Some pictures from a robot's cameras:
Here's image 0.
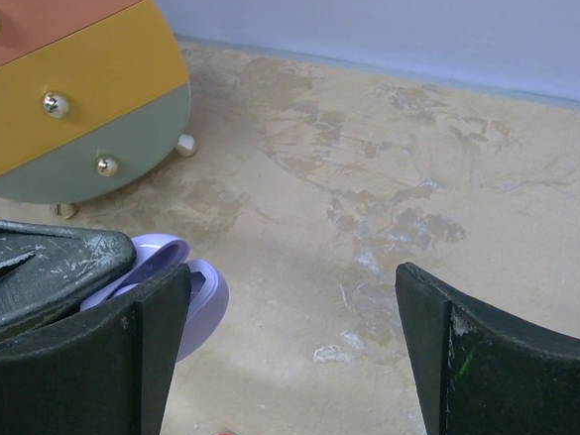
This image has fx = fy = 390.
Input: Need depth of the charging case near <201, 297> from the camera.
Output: 14.9 cm
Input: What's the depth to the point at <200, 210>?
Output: 41.4 cm
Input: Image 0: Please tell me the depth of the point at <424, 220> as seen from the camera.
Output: 35.7 cm
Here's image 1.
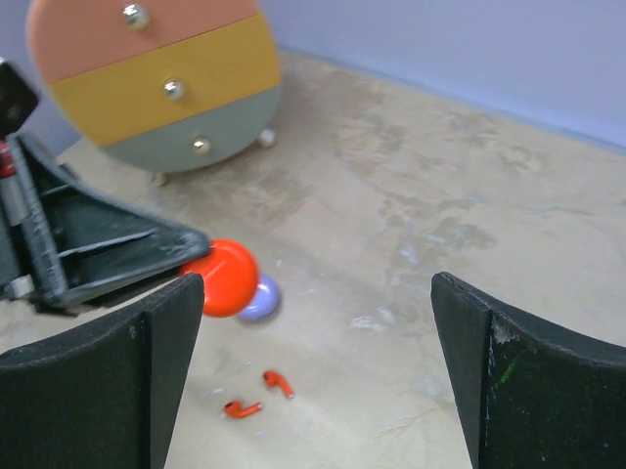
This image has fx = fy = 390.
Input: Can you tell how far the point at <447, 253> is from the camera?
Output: 39.8 cm
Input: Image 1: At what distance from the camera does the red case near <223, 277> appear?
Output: 23.4 cm
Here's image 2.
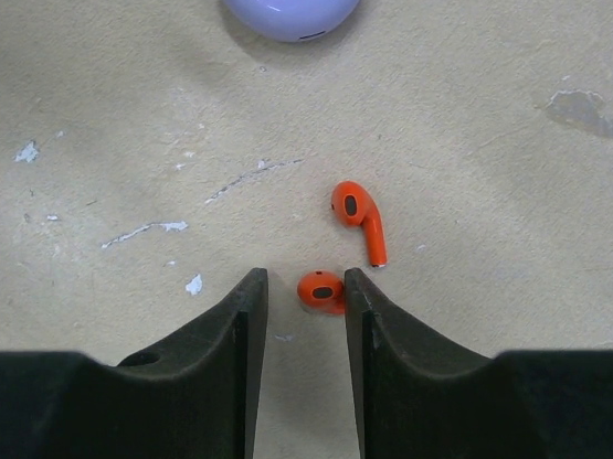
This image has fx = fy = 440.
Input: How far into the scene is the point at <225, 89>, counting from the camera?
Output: 14.7 cm
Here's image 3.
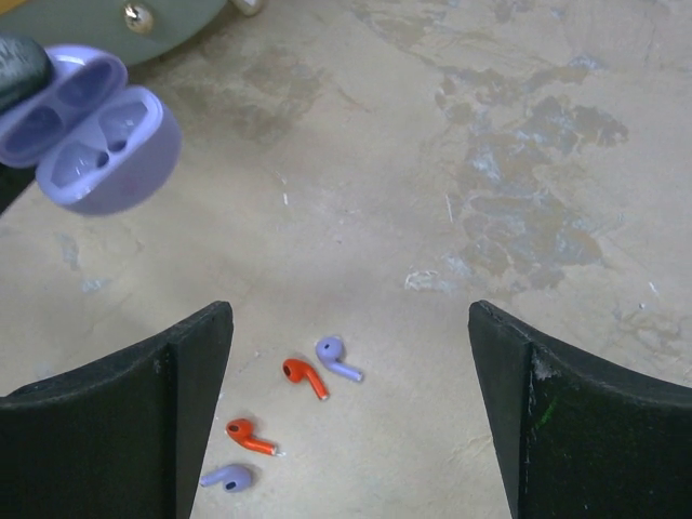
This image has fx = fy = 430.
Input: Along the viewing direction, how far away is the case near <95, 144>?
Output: 13.6 cm
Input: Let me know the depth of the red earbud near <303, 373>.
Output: 25.6 cm
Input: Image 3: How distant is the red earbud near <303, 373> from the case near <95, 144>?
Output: 16.7 cm
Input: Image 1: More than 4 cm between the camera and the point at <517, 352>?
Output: Yes
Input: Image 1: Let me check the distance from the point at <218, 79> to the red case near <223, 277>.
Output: 26.4 cm
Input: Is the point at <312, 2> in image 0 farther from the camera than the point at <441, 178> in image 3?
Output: Yes
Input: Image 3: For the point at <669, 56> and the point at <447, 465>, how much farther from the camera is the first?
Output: 4.6 cm
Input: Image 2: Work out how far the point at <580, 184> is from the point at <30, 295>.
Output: 20.1 cm
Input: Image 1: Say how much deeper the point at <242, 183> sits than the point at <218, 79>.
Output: 8.8 cm
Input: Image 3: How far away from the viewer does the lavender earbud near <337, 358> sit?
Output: 26.0 cm
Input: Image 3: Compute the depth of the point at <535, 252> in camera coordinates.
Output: 25.7 cm
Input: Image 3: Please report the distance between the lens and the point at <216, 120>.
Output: 33.8 cm
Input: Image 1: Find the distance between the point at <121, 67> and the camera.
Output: 36.7 cm
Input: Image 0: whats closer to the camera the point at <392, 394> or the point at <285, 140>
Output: The point at <392, 394>
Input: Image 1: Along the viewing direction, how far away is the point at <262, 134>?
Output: 50.6 cm
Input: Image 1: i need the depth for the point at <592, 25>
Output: 39.2 cm
